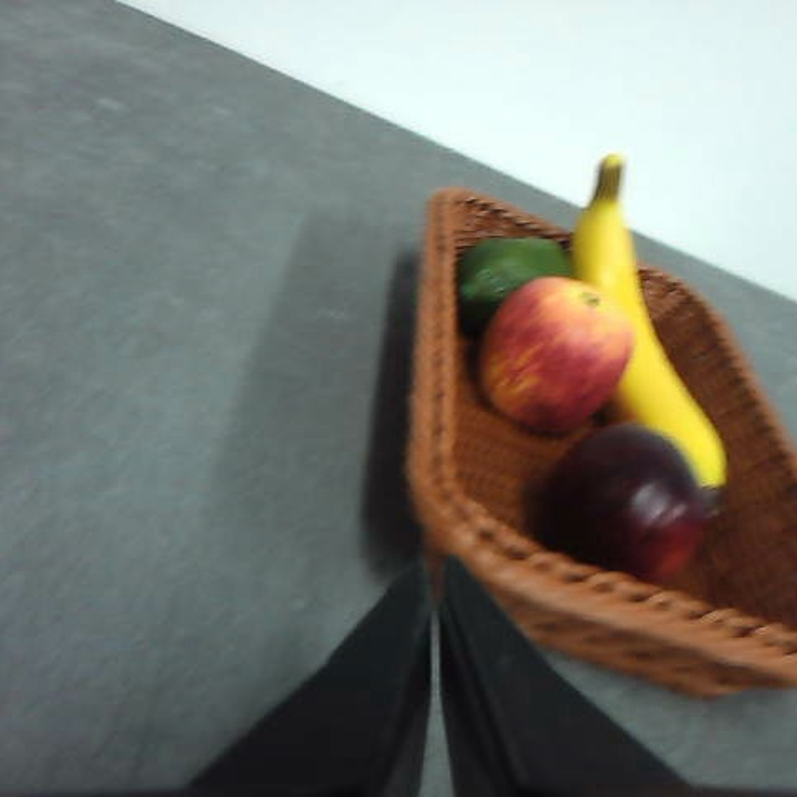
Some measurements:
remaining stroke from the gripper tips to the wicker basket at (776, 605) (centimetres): 15.7
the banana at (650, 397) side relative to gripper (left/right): right
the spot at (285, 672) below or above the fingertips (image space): below
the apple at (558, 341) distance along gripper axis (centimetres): 22.0
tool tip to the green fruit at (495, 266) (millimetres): 294
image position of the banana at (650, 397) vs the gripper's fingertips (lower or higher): higher
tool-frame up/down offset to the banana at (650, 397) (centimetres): down 6.1
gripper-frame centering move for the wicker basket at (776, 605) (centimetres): right 13.9, down 11.8
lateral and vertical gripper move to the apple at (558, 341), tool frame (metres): right 0.054, down 0.023
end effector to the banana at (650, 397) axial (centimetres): 24.9
